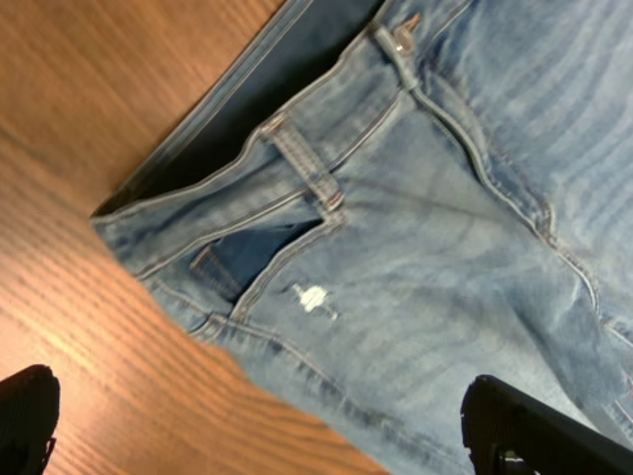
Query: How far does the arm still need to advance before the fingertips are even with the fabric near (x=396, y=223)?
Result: 18.6 centimetres
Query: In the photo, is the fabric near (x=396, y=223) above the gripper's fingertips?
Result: yes
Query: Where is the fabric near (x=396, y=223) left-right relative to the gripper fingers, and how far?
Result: right 8.7 centimetres
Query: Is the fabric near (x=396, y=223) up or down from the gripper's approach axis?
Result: down
